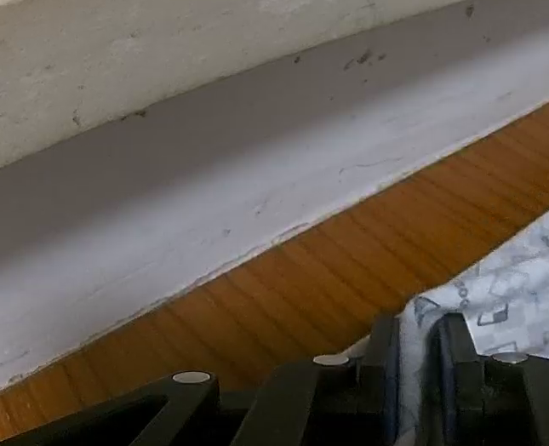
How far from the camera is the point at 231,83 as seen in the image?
0.17 meters

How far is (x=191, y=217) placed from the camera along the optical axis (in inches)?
6.96

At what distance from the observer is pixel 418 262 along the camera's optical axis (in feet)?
0.63

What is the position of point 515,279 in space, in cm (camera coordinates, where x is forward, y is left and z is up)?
(15.6, -6.2, -1.5)

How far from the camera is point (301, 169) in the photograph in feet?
0.64

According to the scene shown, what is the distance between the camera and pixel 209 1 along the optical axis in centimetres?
10.2

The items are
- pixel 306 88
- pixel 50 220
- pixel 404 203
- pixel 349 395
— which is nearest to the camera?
pixel 349 395

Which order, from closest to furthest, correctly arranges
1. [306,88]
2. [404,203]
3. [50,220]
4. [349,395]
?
[349,395]
[50,220]
[306,88]
[404,203]

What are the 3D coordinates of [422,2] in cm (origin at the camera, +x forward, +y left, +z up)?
(13.2, -3.1, 4.8)

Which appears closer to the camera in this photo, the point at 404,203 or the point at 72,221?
the point at 72,221

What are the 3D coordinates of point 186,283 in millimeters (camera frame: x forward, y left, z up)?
(186, 26, -18)

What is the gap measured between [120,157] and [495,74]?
149mm

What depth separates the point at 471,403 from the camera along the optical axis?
3.63 inches

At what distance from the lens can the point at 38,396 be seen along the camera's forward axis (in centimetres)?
15.9

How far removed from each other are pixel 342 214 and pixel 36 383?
11.1cm

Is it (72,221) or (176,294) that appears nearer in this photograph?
(72,221)

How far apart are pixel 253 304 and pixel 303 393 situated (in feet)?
0.31

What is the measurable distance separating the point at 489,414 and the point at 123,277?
0.362 feet

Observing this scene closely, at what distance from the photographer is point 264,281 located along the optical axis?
0.19 m

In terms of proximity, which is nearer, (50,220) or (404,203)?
(50,220)

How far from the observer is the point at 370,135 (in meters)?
0.20

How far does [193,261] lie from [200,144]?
0.04 meters

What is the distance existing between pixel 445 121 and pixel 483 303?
0.300ft
